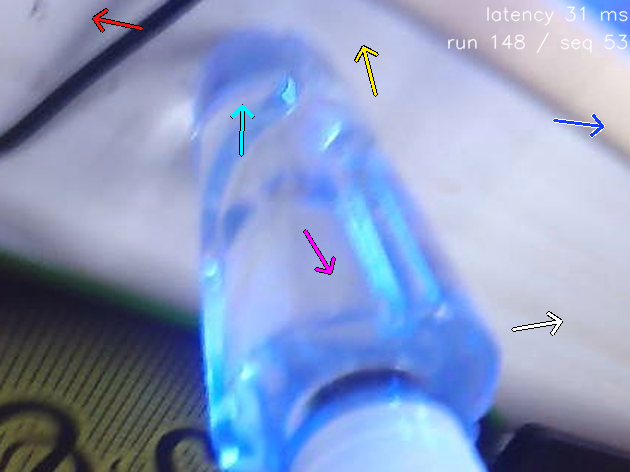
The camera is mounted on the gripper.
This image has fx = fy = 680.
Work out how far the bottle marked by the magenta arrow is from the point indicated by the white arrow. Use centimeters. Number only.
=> 24.8
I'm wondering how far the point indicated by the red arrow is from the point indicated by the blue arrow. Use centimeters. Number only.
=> 20.1
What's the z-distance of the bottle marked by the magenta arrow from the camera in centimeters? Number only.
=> 12.5
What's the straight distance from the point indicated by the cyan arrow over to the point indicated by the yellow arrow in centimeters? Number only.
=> 7.9
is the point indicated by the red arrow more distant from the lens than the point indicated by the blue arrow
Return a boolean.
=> False
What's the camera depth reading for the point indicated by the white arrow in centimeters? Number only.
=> 33.9
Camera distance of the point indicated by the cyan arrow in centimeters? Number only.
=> 18.5
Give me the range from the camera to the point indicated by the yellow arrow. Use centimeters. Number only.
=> 24.6
